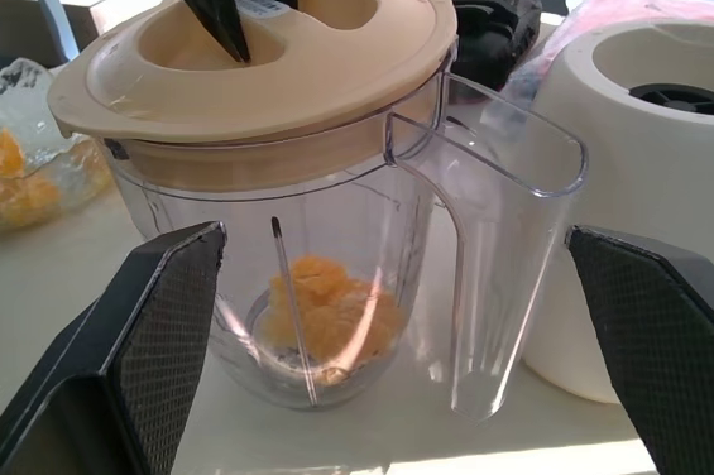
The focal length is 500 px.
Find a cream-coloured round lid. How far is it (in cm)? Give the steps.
Location: (369, 32)
Edges: (49, 95), (455, 28)
Size in pixels = √((455 - 49)² + (95 - 28)²) = 411 px
Actual size ≈ 12.2 cm
Distance from the camera = focal length · actual size / size in pixels = 500 · 12.2 / 411 = 14.8 cm
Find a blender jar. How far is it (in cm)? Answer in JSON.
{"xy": [321, 147], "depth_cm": 12.3}
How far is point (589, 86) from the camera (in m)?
0.19
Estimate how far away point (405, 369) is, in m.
0.27
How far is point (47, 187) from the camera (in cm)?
37.1
